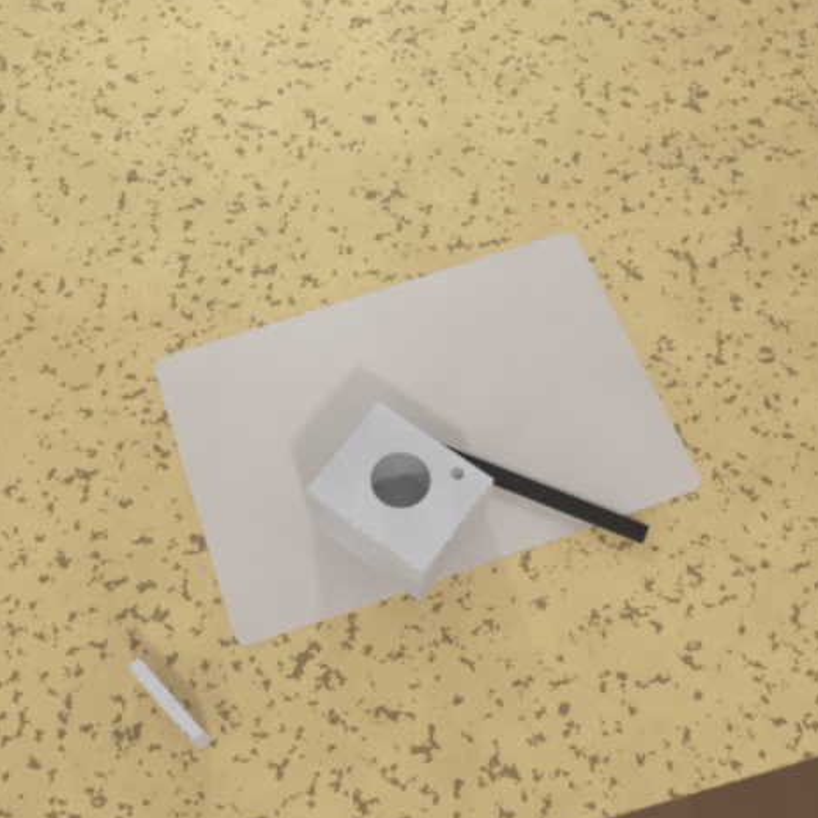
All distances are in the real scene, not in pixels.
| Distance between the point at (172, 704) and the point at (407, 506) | 216 mm |
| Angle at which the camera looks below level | 65° |
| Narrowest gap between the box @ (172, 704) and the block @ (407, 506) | 158 mm |
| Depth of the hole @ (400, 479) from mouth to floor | 45 mm |
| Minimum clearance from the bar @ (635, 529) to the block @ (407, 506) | 5 mm |
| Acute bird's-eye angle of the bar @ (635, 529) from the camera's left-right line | 23° |
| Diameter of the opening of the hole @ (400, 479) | 42 mm |
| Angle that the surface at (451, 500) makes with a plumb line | 90° |
